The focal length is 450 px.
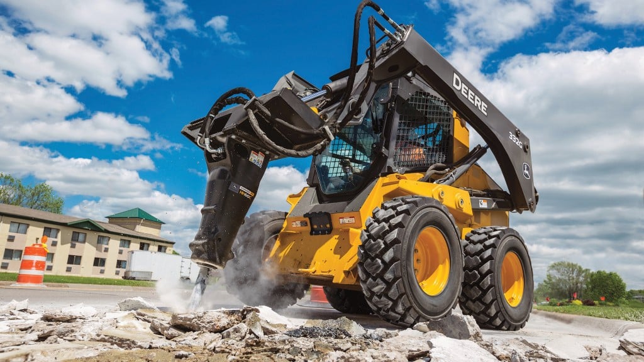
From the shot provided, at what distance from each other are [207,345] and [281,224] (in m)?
3.16

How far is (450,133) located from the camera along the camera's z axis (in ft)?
21.6

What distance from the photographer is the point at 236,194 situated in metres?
4.14

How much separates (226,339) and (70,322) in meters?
1.42

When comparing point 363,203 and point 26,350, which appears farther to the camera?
point 363,203

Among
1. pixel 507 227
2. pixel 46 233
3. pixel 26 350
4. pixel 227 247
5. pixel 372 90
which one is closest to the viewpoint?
pixel 26 350

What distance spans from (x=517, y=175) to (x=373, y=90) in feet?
10.1

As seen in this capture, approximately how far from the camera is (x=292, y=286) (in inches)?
245

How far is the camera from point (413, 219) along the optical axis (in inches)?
176

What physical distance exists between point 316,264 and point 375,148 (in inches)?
66.0

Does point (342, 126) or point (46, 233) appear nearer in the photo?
point (342, 126)

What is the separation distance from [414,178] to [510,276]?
2.20 meters

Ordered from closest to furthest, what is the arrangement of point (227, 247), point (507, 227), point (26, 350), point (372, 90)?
point (26, 350) → point (227, 247) → point (372, 90) → point (507, 227)

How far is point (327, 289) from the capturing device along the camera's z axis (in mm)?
7547

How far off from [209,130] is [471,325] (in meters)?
2.93

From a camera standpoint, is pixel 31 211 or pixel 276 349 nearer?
pixel 276 349

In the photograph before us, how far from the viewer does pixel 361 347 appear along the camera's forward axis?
9.29ft

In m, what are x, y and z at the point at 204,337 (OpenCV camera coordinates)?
(-0.80, 1.07, 3.08)

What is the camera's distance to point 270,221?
5934 mm

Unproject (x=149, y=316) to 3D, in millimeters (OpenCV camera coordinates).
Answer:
(-1437, 1128, 3754)

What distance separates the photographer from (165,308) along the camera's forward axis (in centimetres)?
471

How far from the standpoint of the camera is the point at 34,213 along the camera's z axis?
3675 centimetres

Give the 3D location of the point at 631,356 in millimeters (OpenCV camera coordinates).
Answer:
(2249, 1272, 3275)
